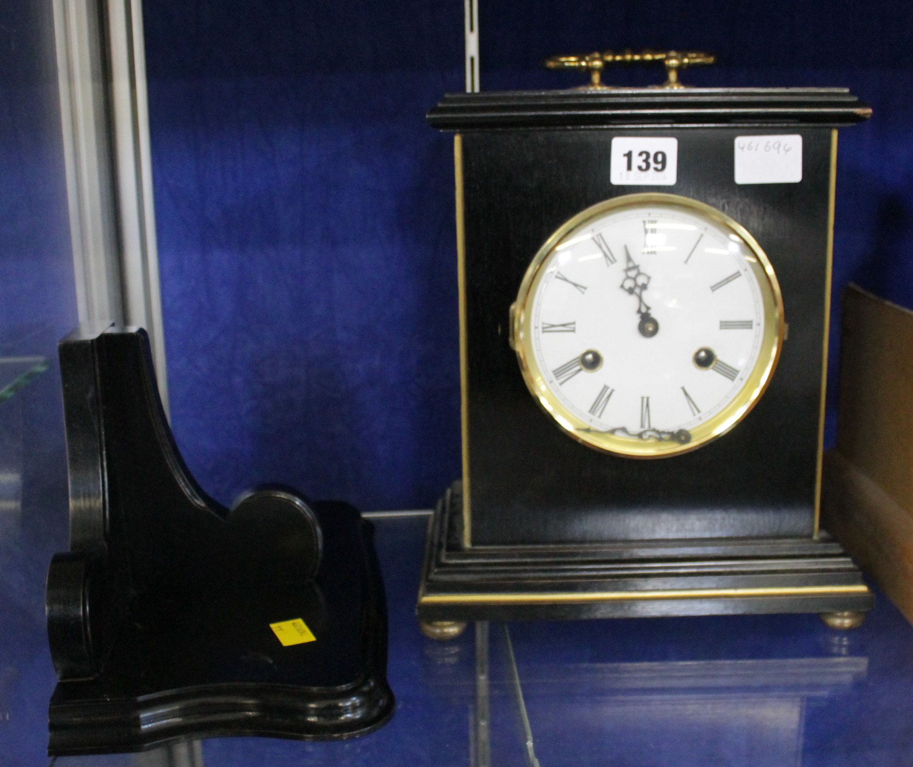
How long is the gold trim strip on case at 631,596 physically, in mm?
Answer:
About 228 mm.
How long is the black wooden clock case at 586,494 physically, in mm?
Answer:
About 271 mm.
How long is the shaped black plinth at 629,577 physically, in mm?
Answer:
About 229 mm.
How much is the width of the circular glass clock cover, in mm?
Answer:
About 138 mm.
